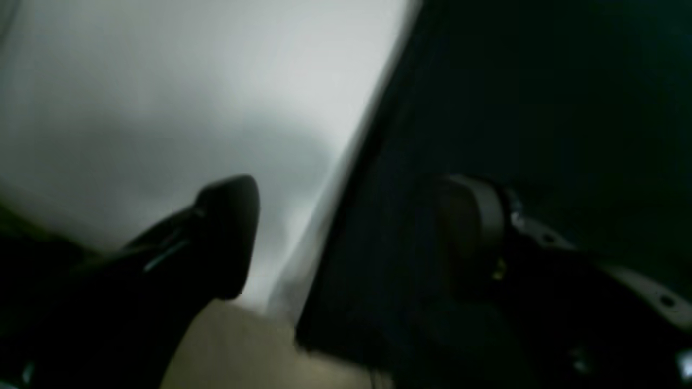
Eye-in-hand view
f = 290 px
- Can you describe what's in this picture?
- A blurry, dim close-up shows two black gripper fingers in front of a large dark, fabric-like item and a pale white or grey area, with a bit of tan surface below.
- For the log: distance between the point at (540, 97) and pixel (186, 61), in inches?
- 9.1in
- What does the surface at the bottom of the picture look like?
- A plain tan or brownish surface, out of focus.
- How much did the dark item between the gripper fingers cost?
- I can't tell its price from the photo.
